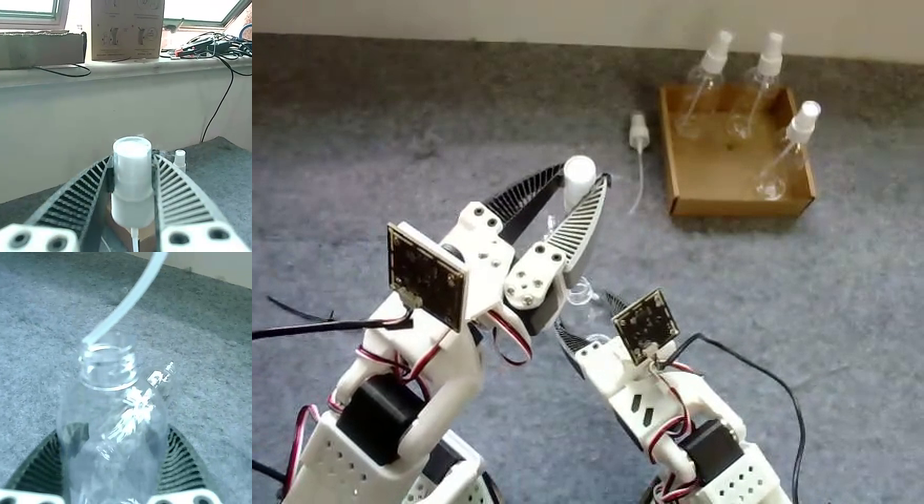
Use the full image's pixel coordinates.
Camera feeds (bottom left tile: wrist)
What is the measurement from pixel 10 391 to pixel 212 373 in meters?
0.217

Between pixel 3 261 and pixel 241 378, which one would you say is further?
pixel 3 261

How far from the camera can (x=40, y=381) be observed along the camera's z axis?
253 millimetres

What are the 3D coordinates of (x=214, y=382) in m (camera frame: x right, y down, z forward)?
(0.095, 0.005, 0.255)

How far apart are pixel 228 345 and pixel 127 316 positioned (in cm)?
14.2

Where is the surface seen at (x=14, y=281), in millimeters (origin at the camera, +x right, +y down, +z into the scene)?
(-197, -170, 418)

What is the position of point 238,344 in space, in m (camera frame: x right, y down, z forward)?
(0.143, -0.043, 0.301)

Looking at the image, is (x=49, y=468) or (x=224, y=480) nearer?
(x=49, y=468)

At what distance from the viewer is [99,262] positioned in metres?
0.483

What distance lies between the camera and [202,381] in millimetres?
255

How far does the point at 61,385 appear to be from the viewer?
249mm

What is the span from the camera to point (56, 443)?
10.4 cm

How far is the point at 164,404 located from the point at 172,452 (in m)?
0.133

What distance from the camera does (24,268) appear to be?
0.458m

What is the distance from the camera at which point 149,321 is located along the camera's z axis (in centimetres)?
33.4

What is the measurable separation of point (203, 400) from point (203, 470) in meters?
0.159

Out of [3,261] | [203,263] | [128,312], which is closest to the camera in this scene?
[128,312]

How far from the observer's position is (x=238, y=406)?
0.767ft

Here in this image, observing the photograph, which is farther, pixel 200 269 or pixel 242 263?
pixel 200 269

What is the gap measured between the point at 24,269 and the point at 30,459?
465 mm

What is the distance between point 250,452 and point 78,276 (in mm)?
392

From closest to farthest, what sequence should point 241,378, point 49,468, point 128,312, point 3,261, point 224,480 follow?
point 49,468 < point 224,480 < point 241,378 < point 128,312 < point 3,261

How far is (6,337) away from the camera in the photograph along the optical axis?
306 millimetres
